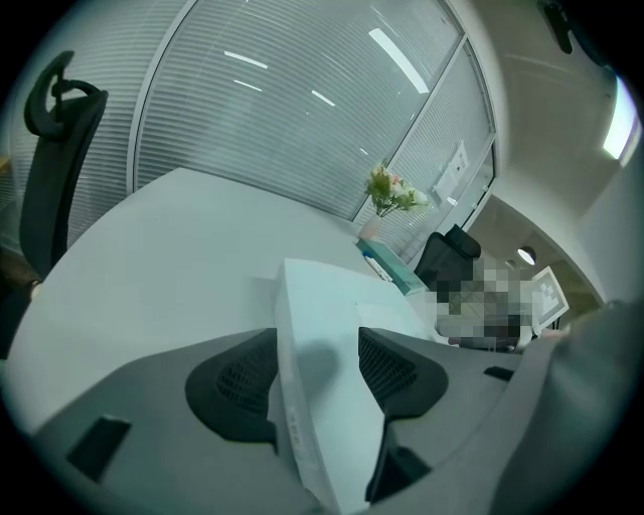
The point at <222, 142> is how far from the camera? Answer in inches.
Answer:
17.2in.
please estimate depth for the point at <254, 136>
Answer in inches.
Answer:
18.4in.
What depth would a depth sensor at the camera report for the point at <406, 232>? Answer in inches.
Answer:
49.7in.
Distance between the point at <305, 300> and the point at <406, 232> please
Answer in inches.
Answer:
54.4in.
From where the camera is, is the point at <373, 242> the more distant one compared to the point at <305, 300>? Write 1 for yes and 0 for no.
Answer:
1
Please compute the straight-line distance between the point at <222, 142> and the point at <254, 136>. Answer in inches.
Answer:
4.7in.
